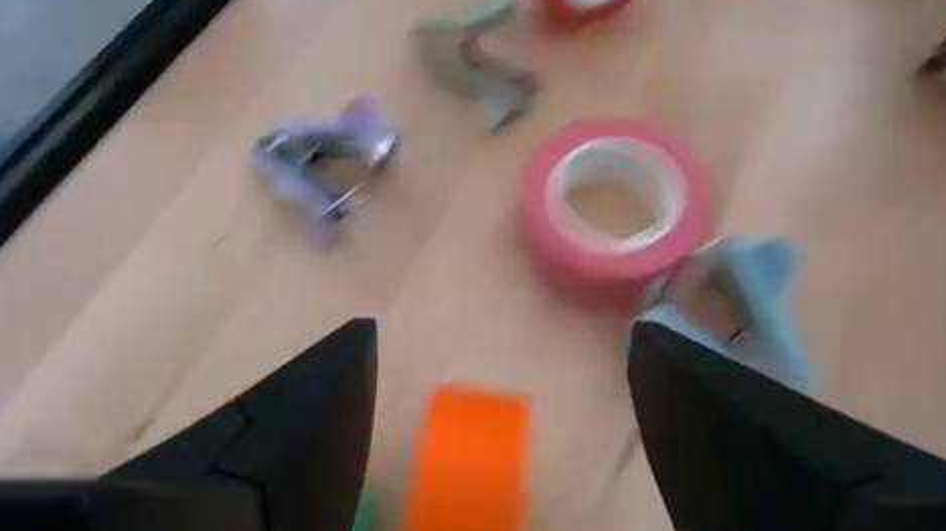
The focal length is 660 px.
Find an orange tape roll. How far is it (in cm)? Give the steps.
Position in the image: (462, 513)
Opposite edges: (407, 493), (523, 508)
Span in the image = √((523 − 407)² + (508 − 493)²) = 117 px
Physical span ≈ 2.5 cm
Depth = focal length × physical span / span in the image = 660 × 2.5 / 117 = 14.1 cm
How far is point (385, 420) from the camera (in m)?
0.205
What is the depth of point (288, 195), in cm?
23.1
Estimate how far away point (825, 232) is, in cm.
23.3
